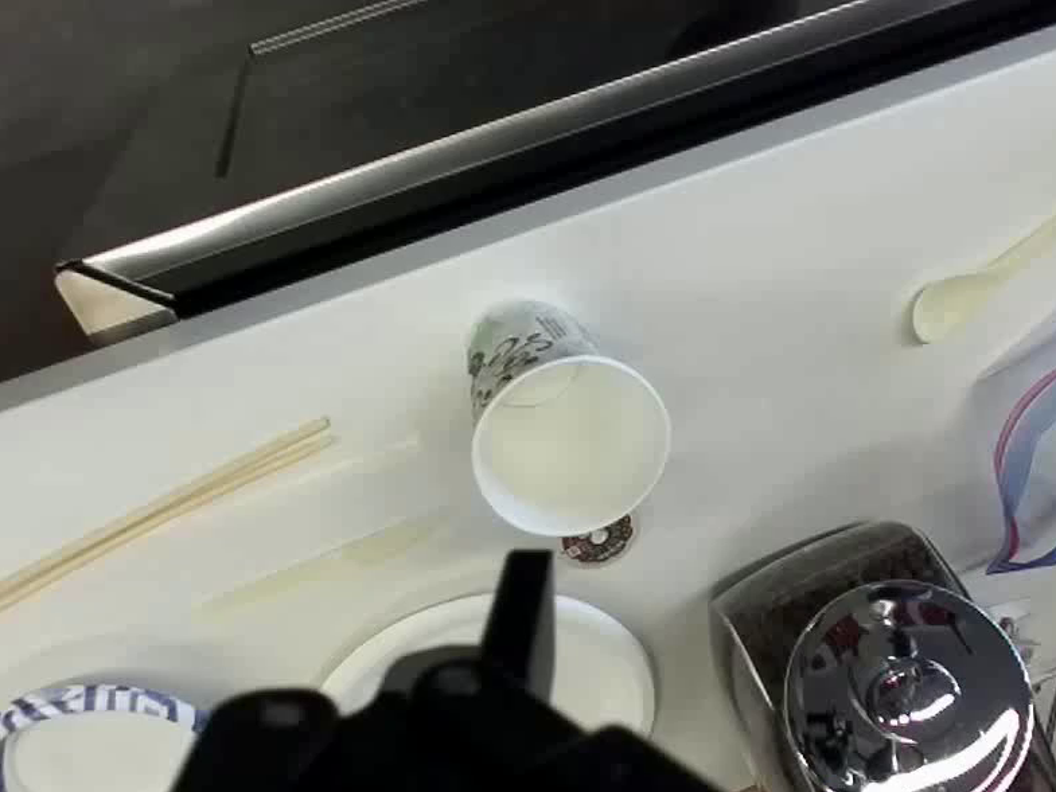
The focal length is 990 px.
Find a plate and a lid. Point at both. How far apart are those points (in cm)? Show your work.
Plate: pixel (62, 764), depth ≈ 56.1 cm
Lid: pixel (906, 687), depth ≈ 52.2 cm
Gap in the image plane ≈ 47.1 cm
Depth gap = 56.1 − 52.2 = 3.9 cm
Straight-line distance = √(gap in the image plane² + depth gap²) = √(47.1² + 3.9²) = 47.3 cm
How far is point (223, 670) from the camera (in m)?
0.569
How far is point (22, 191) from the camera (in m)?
1.099
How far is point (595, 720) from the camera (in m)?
0.667
